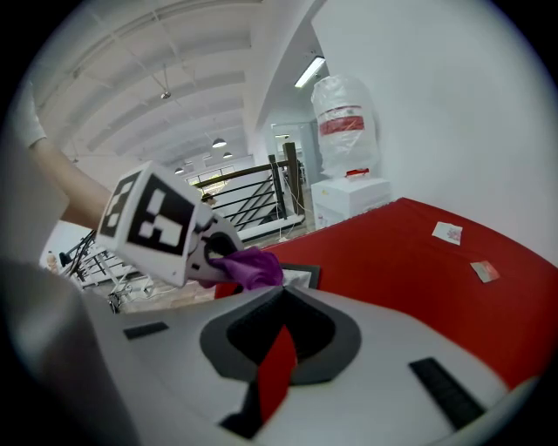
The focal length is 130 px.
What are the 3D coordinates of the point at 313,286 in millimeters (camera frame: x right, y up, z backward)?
(58, -116, -218)

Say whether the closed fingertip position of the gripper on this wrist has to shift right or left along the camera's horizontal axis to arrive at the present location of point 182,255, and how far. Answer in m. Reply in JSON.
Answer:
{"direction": "left", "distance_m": 0.077}

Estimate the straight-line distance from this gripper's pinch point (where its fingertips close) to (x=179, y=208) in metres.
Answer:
0.101

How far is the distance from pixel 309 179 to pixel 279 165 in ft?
9.633

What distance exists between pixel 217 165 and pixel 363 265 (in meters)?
5.908

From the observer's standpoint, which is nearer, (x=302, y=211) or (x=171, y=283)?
(x=171, y=283)

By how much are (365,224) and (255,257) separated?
1.189ft

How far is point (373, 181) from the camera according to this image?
0.505 m

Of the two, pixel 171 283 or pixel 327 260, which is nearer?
pixel 171 283

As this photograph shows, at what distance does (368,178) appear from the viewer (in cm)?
52.1

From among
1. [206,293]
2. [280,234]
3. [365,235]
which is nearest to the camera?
[365,235]

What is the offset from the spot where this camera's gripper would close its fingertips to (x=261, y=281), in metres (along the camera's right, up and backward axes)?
(-0.020, -0.029, -0.061)

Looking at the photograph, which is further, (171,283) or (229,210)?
(229,210)

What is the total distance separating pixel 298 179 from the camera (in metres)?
2.017

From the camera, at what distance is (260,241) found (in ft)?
6.561

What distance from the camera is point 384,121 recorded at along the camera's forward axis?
0.434 m

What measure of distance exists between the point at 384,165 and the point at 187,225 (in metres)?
0.783

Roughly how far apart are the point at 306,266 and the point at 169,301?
1.857 metres

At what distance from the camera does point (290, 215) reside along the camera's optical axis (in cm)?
234.6

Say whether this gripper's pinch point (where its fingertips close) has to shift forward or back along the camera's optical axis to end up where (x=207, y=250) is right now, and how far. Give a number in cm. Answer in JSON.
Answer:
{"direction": "forward", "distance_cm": 5.1}

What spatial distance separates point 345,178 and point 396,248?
395 mm

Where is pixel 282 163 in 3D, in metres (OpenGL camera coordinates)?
(0.027, 0.873, -1.892)

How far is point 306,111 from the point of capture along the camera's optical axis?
3.423 m

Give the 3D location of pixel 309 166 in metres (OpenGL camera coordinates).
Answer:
(0.973, 1.896, -4.351)

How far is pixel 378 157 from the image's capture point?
49.2cm

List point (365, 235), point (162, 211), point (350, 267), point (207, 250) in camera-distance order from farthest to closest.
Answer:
point (365, 235) → point (350, 267) → point (207, 250) → point (162, 211)

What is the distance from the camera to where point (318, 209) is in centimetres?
70.4
